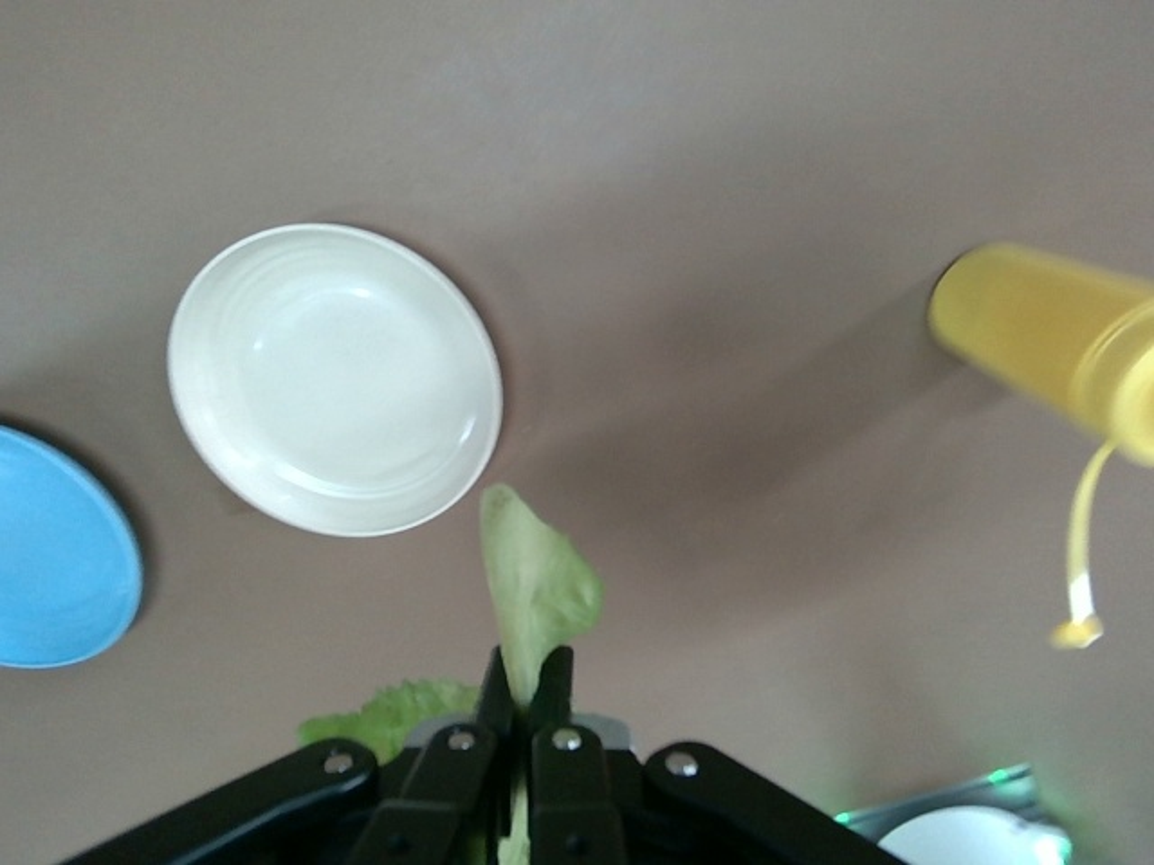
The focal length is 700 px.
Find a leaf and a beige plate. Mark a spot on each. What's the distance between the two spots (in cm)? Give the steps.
Leaf: pixel (536, 588), depth ≈ 15.5 cm
Beige plate: pixel (334, 379), depth ≈ 43.5 cm
Gap across the image ≈ 16.0 cm
Depth gap = 43.5 - 15.5 = 28.0 cm
Distance = √(gap across the image² + depth gap²) = √(16.0² + 28.0²) = 32.2 cm
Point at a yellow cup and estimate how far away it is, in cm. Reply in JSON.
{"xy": [1046, 345], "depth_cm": 31.0}
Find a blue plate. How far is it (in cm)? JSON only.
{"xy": [54, 550], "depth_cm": 48.5}
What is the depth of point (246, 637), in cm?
52.3
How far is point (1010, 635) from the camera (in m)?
0.516
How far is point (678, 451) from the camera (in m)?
0.458
